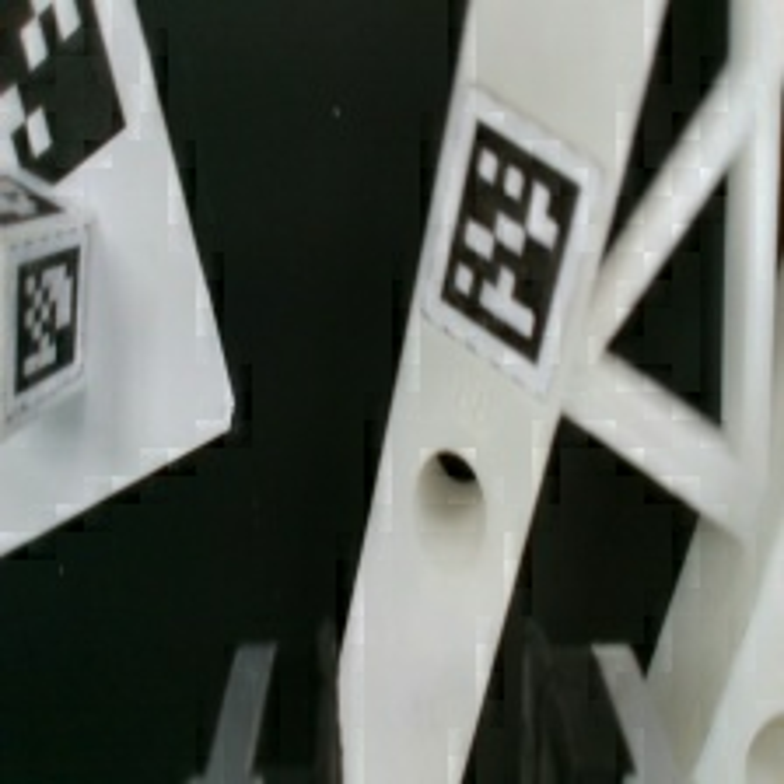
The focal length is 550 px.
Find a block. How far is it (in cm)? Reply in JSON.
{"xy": [43, 243], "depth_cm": 14.0}
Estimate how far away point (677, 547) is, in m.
0.14
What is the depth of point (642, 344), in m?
0.13
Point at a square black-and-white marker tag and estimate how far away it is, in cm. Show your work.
Location: (509, 250)
Opposite edges: (437, 229), (578, 257)
Size in the image = sqrt((578 - 437)^2 + (257 - 229)^2) = 144 px
Real size ≈ 2.6 cm
Distance from the camera = focal length * real size / size in the image = 550 * 2.6 / 144 = 9.9 cm
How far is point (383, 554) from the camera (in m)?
0.12
